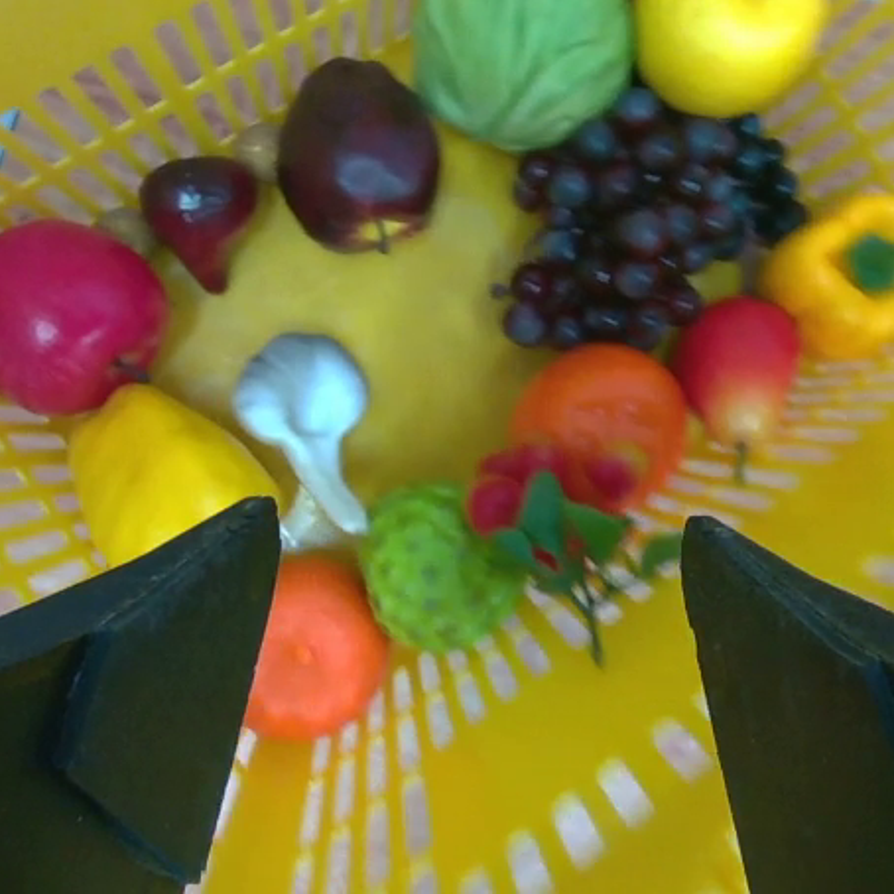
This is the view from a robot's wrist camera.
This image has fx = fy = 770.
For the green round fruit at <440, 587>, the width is 5.2 centimetres.
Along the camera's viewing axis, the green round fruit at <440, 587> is 31.0 centimetres out.
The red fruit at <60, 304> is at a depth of 29.6 centimetres.
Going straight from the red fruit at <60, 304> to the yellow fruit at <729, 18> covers 28.9 centimetres.
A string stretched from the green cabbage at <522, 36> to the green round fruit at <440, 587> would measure 22.6 centimetres.
